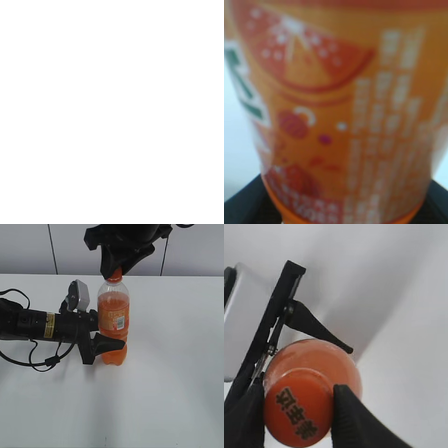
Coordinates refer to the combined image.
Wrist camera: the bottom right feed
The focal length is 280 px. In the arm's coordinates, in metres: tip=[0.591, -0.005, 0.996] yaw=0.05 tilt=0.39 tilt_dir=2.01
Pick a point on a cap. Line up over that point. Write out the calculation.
Cap: at (298, 415)
Spot straight below the gripper: (299, 406)
Error right in the image ≈ 0.002 m
Error up in the image ≈ 0.002 m
Image right, in the arm's axes = (cos(yaw), sin(yaw)) = (cos(0.05), sin(0.05)) = (0.999, 0.050)
Image up, in the arm's axes = (-sin(yaw), cos(yaw)) = (-0.050, 0.999)
Move = error right × image right + error up × image up = 0.002 × (0.999, 0.050) + 0.002 × (-0.050, 0.999) = (0.002, 0.002) m
Goal = tip + move = (0.591, -0.005) + (0.002, 0.002) = (0.593, -0.003) m
Distance to move = √(0.002² + 0.002²) = 0.003 m
Lined up to begin with (within 0.02 m)? 0.003 < 0.02, so yes
